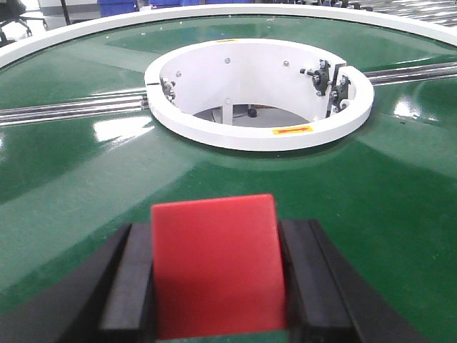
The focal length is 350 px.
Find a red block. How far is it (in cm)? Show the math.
Position in the image: (219, 279)
Endpoints: (154, 271), (280, 261)
Apparent span = sqrt((280 - 154)^2 + (271 - 261)^2) = 126 px
Physical span ≈ 3.6 cm
Depth = focal length * physical span / apparent span = 350 * 3.6 / 126 = 10.0 cm
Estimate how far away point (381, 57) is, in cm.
114.9
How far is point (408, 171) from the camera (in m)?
0.652
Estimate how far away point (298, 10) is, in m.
1.596
